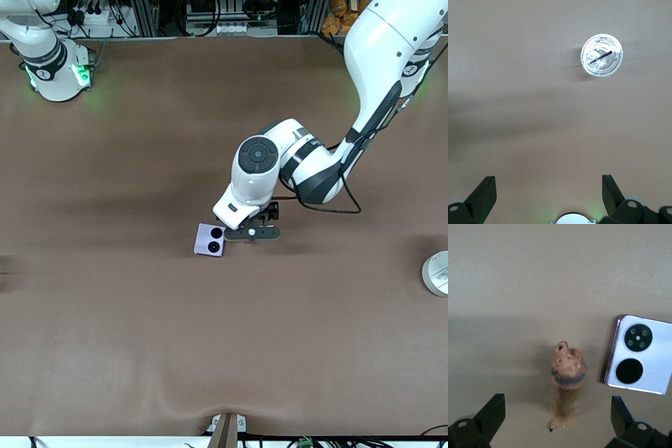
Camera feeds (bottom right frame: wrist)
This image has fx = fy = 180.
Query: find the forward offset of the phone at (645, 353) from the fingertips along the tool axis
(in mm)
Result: 39 mm
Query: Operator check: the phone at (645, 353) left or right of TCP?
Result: right
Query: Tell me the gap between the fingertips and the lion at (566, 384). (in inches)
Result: 1.1 in
